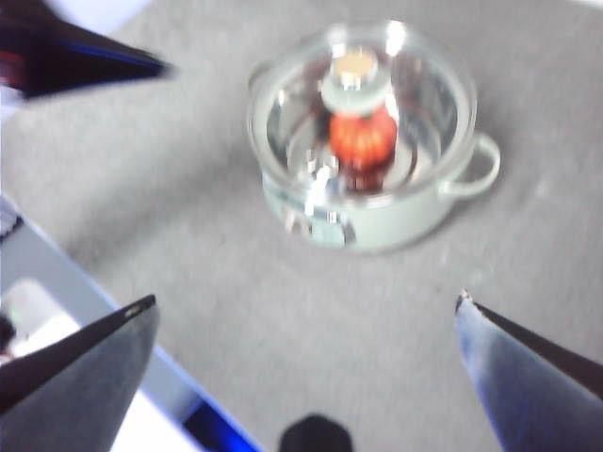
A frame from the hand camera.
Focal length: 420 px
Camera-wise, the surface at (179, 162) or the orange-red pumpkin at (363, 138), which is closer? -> orange-red pumpkin at (363, 138)
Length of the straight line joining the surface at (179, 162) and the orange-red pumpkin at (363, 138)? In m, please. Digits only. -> 0.298
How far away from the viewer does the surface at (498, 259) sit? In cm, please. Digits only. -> 49.6
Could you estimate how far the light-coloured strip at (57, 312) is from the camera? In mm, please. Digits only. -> 555
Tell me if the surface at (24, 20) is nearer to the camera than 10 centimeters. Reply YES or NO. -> NO
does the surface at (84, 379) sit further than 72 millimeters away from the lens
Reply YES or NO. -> YES
